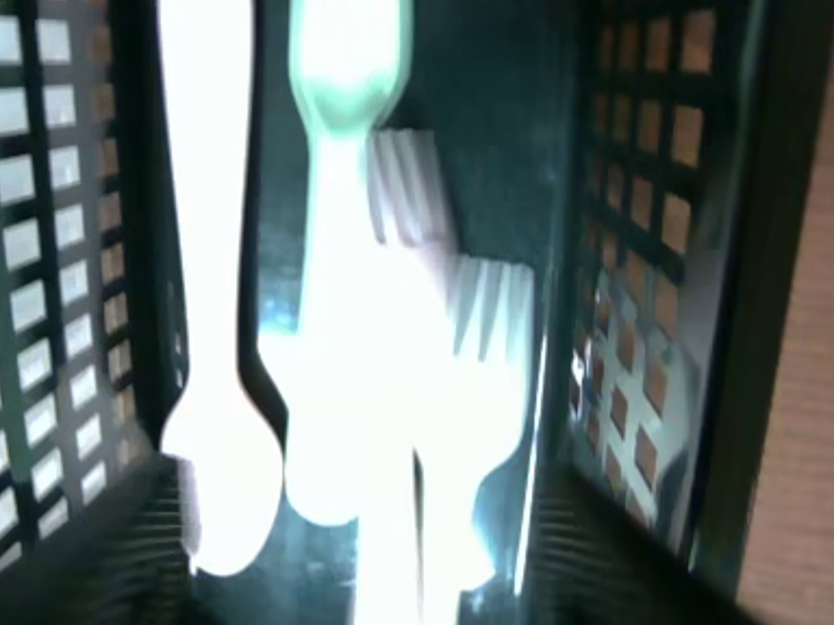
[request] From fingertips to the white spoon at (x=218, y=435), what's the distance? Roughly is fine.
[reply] Approximately 10 cm
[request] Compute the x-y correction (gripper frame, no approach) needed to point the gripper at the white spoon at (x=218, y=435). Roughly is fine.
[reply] Left: 4 cm / down: 5 cm
